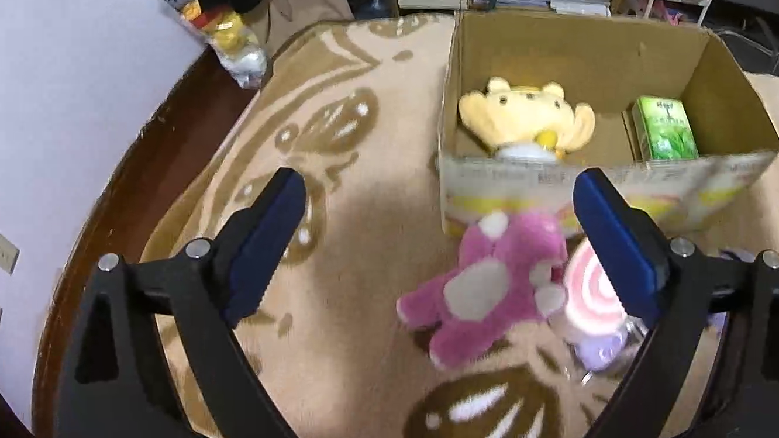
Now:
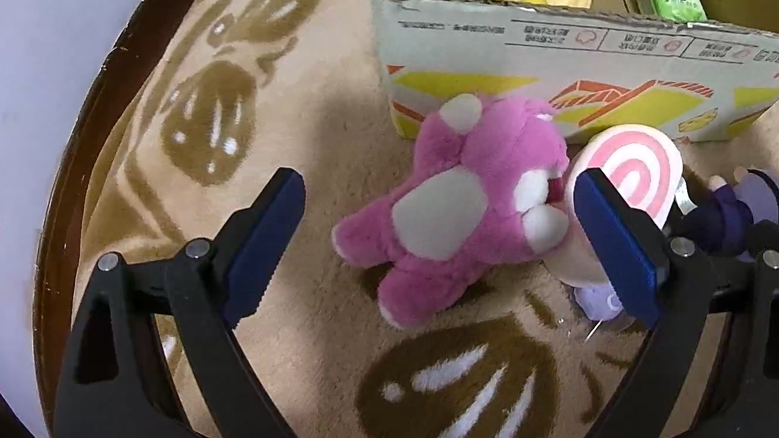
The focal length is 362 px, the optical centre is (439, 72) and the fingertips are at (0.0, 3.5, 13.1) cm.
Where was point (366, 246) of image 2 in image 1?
[422, 312]
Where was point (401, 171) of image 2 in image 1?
[448, 261]
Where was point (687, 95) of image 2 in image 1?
[659, 203]
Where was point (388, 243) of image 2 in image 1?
[440, 310]
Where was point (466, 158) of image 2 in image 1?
[497, 253]
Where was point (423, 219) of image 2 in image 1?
[465, 293]
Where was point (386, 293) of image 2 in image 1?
[435, 345]
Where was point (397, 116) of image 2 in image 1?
[447, 224]
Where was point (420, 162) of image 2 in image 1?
[464, 256]
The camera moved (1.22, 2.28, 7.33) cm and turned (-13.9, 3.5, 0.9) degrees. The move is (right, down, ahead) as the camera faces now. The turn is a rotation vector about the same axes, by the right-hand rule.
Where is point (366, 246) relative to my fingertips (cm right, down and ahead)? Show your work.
In image 1: (422, 312)
Lens distortion: too large to triangulate
Depth by eye ≈ 14.5 cm
Right of the camera ≈ -3.3 cm
Down from the camera ≈ 7.7 cm
From the fingertips = (right, down, depth) - fingertips = (-3.3, 7.7, 14.5) - (0.0, 3.5, 13.1) = (-3.3, 4.2, 1.4) cm
Between the fingers? no
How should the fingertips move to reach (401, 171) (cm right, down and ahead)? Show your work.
In image 1: (448, 261)
Lens distortion: too large to triangulate
Depth by eye ≈ 19.5 cm
Right of the camera ≈ -2.1 cm
Down from the camera ≈ 5.5 cm
From the fingertips = (right, down, depth) - fingertips = (-2.1, 5.5, 19.5) - (0.0, 3.5, 13.1) = (-2.1, 2.0, 6.4) cm
Between the fingers? no
